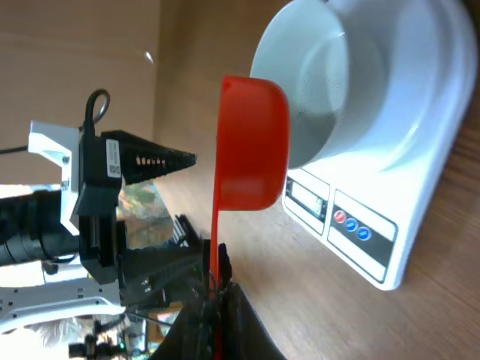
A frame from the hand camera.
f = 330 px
The scene depth at the scale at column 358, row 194 is 10.3 inches.
The scene depth at the white bowl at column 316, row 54 is 10.7 inches.
The lateral offset of the white bowl from the gripper fingertips is 3.0 inches to the right.
Laterally, the scale lies away from the gripper tips by 4.3 inches to the right.
